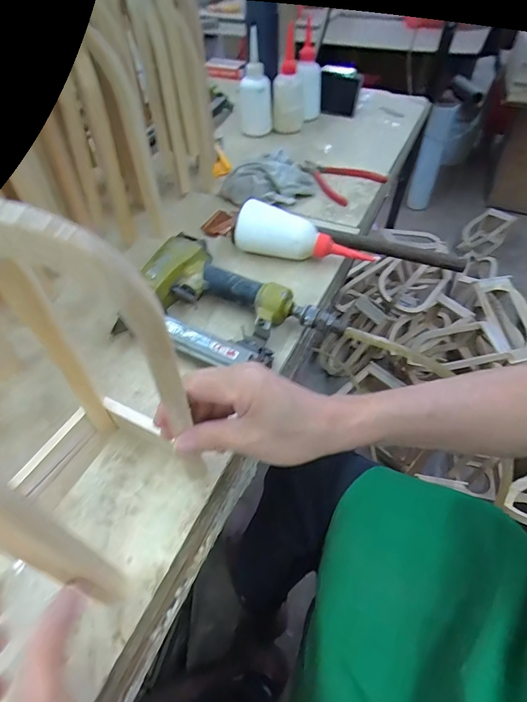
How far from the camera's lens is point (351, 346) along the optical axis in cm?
131.0

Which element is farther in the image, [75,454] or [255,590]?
[255,590]

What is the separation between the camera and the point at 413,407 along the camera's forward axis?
0.290 m

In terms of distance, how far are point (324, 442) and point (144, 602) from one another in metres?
0.168

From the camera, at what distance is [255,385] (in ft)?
0.839

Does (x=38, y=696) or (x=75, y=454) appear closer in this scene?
(x=38, y=696)

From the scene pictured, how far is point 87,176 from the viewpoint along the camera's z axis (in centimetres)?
46.0

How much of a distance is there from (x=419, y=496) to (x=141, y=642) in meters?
0.304

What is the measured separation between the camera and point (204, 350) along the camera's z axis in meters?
0.395

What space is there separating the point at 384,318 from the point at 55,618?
3.405ft

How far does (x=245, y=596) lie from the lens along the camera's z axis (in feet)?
2.423

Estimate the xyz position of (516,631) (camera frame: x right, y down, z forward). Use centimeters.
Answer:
(20.5, 22.8, 31.7)

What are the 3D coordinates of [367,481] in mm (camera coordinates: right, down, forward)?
(119, 149, 448)

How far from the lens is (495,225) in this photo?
63.88 inches

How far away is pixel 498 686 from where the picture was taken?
0.277m

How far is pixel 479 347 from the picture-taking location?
1.142m

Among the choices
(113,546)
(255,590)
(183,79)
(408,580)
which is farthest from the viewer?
(255,590)

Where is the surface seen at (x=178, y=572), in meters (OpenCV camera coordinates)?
(-0.066, 0.172, 0.302)

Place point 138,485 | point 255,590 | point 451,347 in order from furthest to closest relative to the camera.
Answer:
point 451,347
point 255,590
point 138,485

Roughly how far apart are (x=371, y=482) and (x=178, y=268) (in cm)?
33.2

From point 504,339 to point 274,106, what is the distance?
821mm

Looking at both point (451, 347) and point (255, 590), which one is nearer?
point (255, 590)

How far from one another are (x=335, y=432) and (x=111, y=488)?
19.4 cm
